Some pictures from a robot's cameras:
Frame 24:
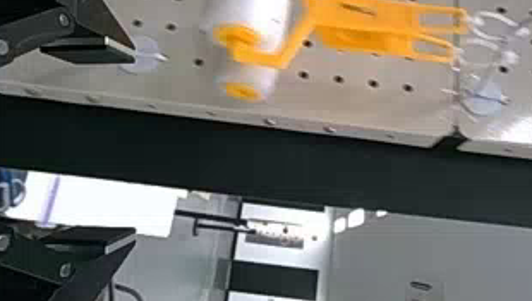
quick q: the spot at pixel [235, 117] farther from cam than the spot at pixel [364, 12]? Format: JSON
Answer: {"result": true}
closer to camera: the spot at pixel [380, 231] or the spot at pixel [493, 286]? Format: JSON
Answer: {"result": "spot at pixel [493, 286]"}
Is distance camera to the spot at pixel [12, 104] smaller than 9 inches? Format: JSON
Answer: {"result": false}
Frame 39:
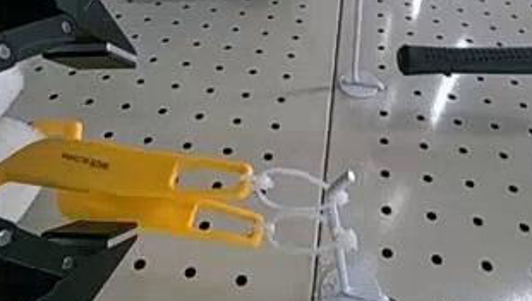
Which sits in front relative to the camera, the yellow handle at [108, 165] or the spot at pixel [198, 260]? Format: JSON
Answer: {"result": "yellow handle at [108, 165]"}
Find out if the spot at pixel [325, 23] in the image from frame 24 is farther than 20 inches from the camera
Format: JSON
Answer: {"result": false}
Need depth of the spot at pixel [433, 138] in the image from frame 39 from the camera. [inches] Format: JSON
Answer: {"result_in": 10.8}
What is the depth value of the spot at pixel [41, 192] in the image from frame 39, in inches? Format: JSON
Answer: {"result_in": 9.7}
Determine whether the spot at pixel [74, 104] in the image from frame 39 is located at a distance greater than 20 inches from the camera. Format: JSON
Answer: {"result": false}
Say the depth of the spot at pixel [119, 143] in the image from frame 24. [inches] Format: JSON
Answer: {"result_in": 13.4}
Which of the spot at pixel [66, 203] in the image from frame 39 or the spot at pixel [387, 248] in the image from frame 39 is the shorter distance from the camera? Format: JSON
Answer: {"result": "spot at pixel [66, 203] in the image from frame 39"}
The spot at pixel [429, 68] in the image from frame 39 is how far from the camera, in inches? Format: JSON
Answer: {"result_in": 9.7}
